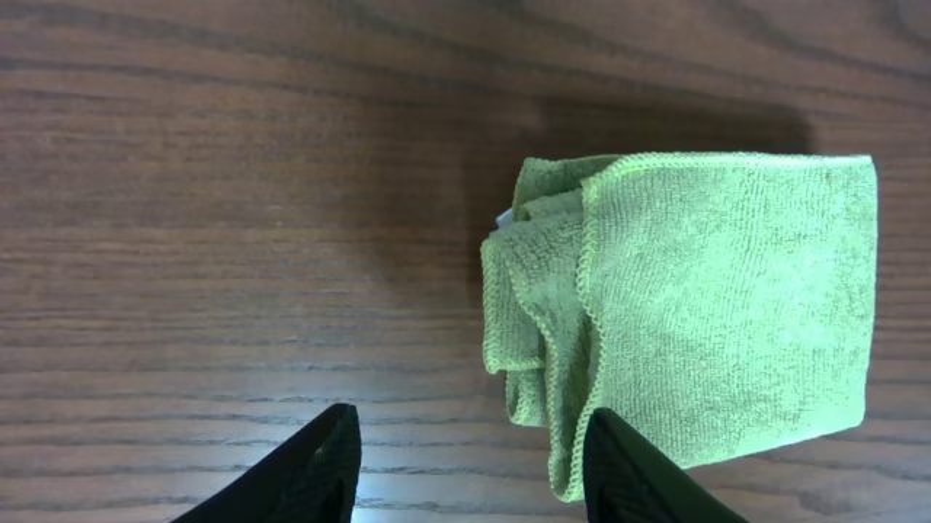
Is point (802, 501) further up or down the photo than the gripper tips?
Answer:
Down.
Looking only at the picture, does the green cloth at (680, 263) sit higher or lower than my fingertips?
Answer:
Higher.
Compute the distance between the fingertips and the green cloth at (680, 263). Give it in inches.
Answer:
Approx. 4.2 inches.
